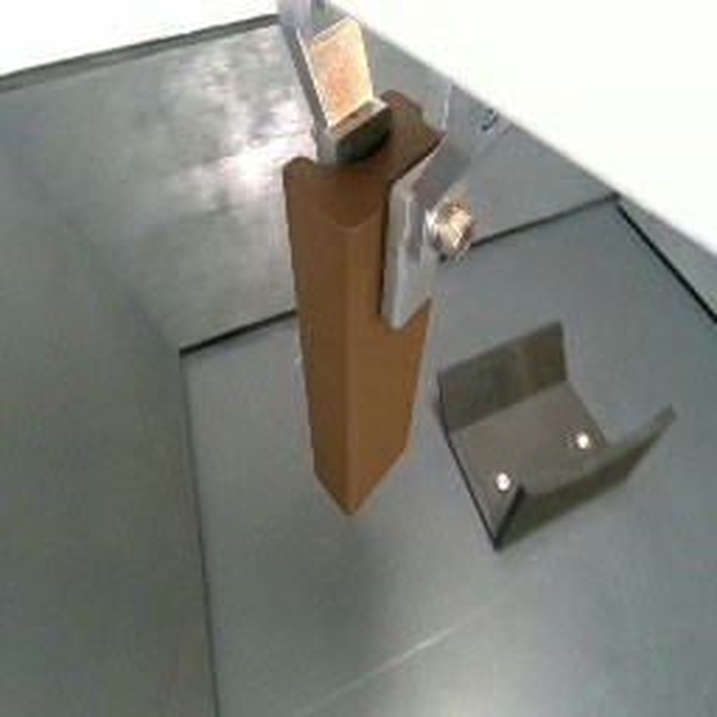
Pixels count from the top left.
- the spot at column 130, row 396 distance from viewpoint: 0.339 meters
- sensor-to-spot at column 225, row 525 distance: 0.337 meters
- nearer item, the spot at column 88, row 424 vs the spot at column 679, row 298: The spot at column 88, row 424
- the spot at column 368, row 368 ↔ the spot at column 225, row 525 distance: 0.218 meters
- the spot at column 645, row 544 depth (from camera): 0.324 meters
